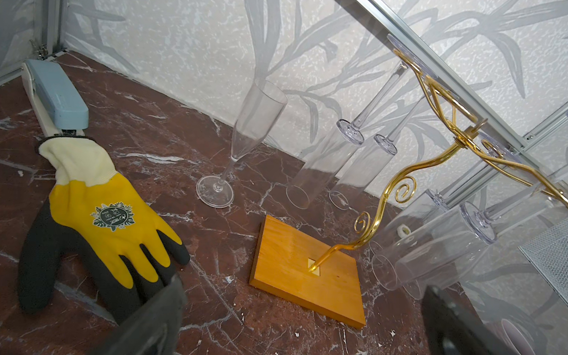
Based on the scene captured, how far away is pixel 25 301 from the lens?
0.239m

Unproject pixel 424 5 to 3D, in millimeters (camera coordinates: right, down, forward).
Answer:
(313, -359, 495)

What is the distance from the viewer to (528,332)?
2.061 ft

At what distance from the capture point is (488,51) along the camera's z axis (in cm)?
56.3

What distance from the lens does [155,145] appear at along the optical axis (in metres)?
0.447

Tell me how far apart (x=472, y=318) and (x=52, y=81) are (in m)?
0.487

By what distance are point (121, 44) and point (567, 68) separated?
112.2 centimetres

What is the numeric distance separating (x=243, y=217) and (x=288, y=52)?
36.2 cm

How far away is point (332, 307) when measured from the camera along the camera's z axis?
1.321 feet

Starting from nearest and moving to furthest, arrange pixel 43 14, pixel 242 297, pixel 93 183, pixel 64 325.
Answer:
pixel 64 325 < pixel 93 183 < pixel 242 297 < pixel 43 14

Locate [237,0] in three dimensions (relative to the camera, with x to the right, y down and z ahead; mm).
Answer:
(-92, -336, 479)

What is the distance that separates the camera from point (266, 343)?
0.336 meters

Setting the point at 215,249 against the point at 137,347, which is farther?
the point at 215,249

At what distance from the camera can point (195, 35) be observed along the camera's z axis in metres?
0.517

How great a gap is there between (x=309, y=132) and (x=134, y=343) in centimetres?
64.4

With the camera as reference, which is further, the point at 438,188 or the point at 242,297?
the point at 438,188

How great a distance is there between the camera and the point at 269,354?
12.94 inches

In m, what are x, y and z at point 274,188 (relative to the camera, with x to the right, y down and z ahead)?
(-0.019, 0.021, 0.548)

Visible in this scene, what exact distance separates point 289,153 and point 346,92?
0.232 m

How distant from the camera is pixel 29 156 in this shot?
32.7 cm

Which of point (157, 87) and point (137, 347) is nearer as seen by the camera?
point (137, 347)

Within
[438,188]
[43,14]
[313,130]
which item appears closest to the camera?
[43,14]

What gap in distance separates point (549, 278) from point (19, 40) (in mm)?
1182
